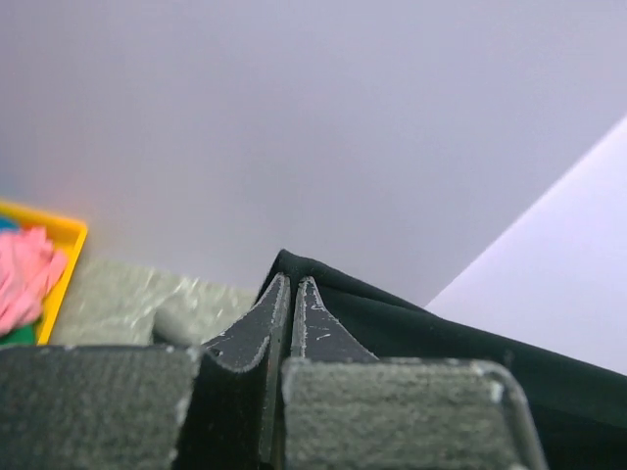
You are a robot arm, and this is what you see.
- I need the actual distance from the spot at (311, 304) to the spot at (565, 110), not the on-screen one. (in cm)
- 92.7 cm
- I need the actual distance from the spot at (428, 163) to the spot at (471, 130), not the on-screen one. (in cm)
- 10.7 cm
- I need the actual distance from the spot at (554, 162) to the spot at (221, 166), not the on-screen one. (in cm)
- 76.1 cm
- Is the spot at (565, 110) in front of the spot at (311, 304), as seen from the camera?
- No
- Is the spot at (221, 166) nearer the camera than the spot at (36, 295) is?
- No
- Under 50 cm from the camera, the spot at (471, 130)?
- No
